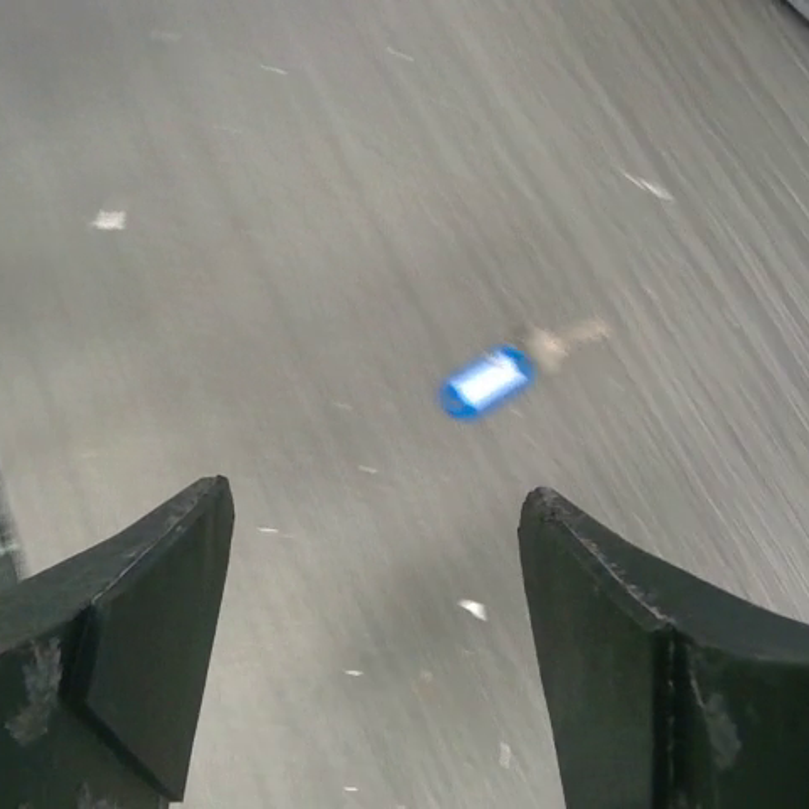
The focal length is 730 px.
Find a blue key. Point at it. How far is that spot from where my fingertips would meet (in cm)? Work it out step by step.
Where the fingertips would meet: pixel (372, 502), depth ≈ 14.9 cm
Blue key: pixel (487, 383), depth ≈ 36.2 cm
Ahead = object depth - fingertip depth = 36.2 - 14.9 = 21.3 cm
Right of the fingertips ≈ 5.3 cm
Down from the fingertips ≈ -3.3 cm
Straight-line distance = sqrt(ahead^2 + right^2 + down^2) = sqrt(21.3^2 + 5.3^2 + (-3.3)^2) = 22.2 cm
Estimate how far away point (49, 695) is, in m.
0.071
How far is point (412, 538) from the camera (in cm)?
34.9
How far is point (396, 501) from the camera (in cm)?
35.3
